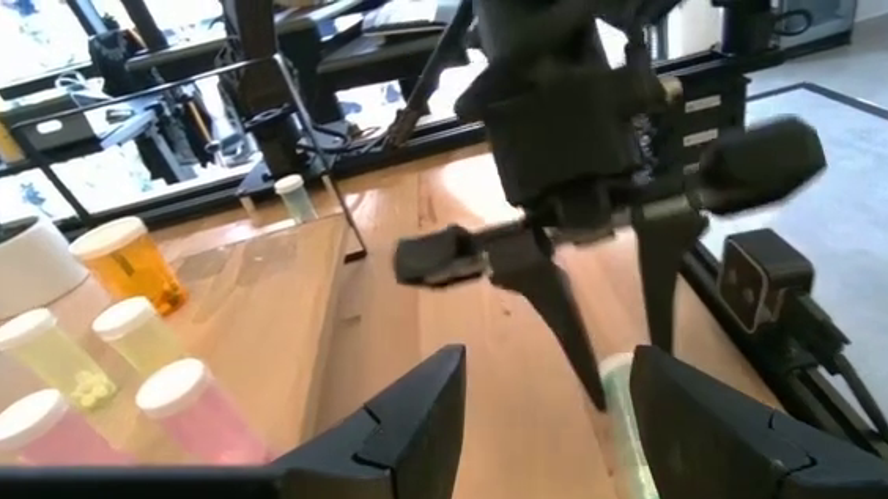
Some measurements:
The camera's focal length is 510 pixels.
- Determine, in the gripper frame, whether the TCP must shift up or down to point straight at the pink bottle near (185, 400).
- Down.
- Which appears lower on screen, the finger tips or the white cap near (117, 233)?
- The finger tips are lower in the frame.
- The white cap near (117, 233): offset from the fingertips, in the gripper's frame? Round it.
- 11 inches left / 1 inch down / 10 inches forward.
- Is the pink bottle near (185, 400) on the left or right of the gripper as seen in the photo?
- Left.
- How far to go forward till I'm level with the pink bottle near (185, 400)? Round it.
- 3 inches.
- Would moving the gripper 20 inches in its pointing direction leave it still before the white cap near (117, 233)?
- No.
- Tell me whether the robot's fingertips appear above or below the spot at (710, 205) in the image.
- The robot's fingertips appear below the spot at (710, 205) in the image.
